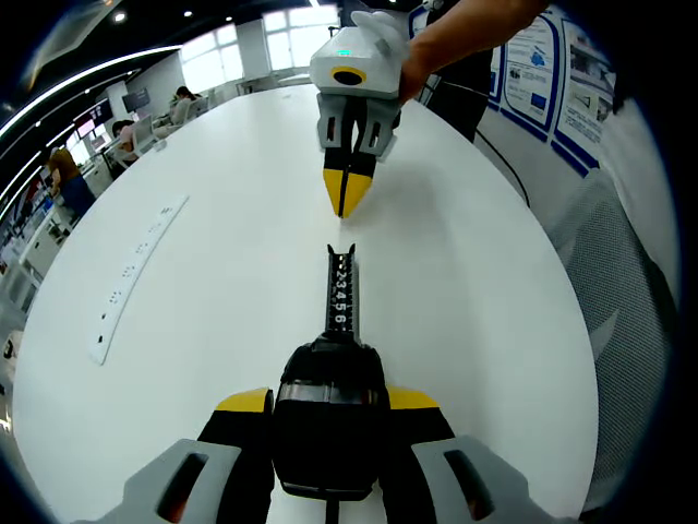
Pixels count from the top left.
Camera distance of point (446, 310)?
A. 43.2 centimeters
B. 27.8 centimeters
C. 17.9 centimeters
C. 17.9 centimeters

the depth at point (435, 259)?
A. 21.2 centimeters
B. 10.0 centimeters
A. 21.2 centimeters

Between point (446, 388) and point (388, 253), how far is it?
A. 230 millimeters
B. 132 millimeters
B. 132 millimeters

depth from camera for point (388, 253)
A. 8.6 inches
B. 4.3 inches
A. 8.6 inches

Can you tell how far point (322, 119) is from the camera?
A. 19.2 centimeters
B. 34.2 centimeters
A. 19.2 centimeters

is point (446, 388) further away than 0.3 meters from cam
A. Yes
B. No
B. No

